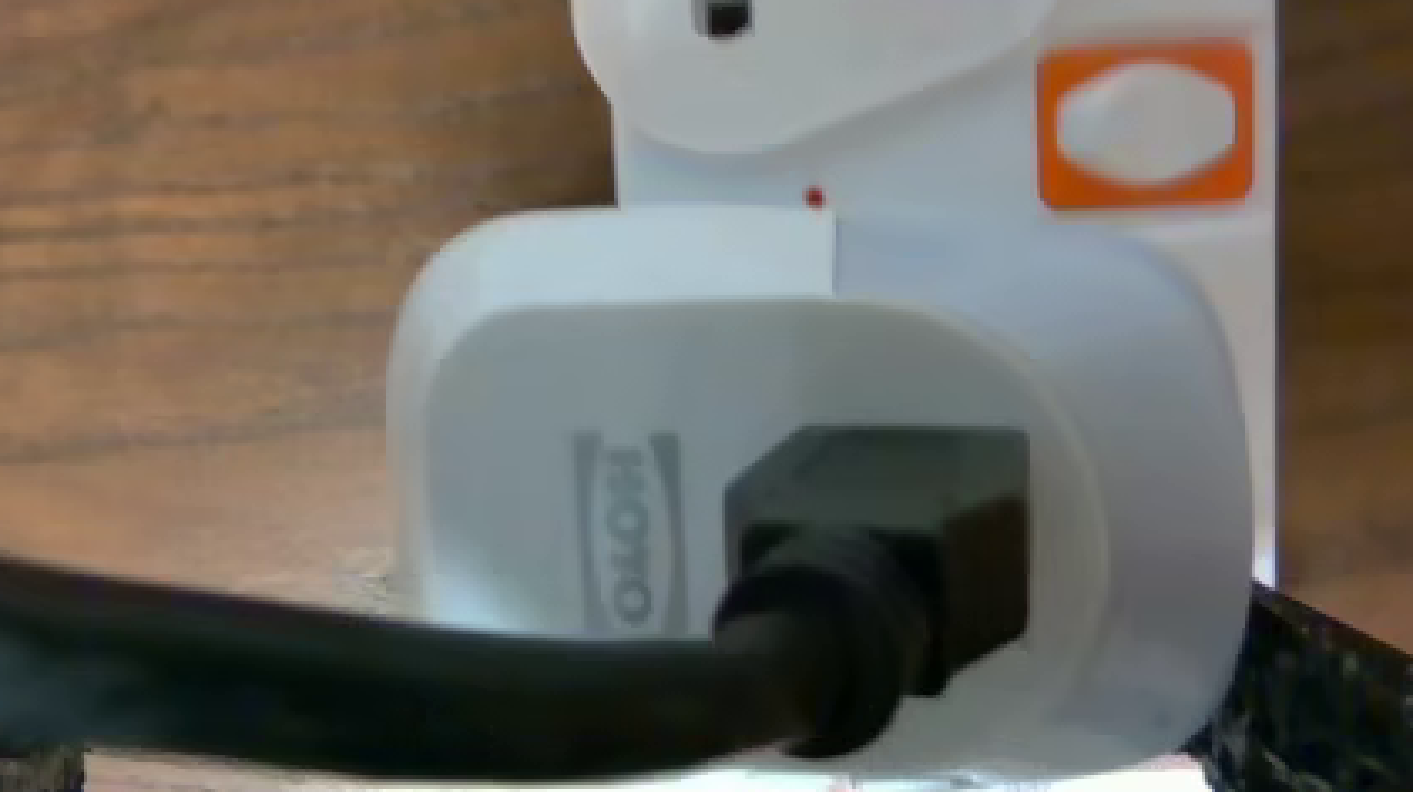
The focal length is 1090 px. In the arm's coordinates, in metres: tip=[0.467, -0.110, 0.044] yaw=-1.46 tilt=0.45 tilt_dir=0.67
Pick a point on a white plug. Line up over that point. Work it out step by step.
White plug: at (625, 340)
Spot straight below the gripper: (691, 556)
Gap right in the picture ≈ 0.005 m, ignoring height (the point only appears left of the landing spot because of the viewpoint)
Gap up in the picture ≈ 0.034 m
Picture right, in the arm's axes = (cos(yaw), sin(yaw)) = (cos(-1.46), sin(-1.46)) = (0.111, -0.994)
Picture up, in the arm's axes = (-sin(yaw), cos(yaw)) = (0.994, 0.111)
Move = gap right × picture right + gap up × picture up = 0.005 × (0.111, -0.994) + 0.034 × (0.994, 0.111) = (0.034, -0.001) m
New position = tip + move = (0.467, -0.110) + (0.034, -0.001) = (0.501, -0.111) m
Distance to move = √(0.034² + (-0.001)²) = 0.034 m
Lined up before the move (within 0.02 m)? 0.034 ≥ 0.02, so no
